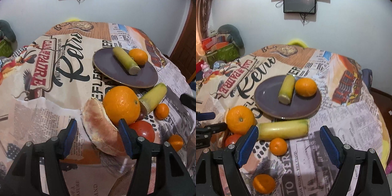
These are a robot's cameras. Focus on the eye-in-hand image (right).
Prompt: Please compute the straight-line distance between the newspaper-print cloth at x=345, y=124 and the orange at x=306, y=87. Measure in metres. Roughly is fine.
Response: 0.15

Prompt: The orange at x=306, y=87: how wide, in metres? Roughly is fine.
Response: 0.06

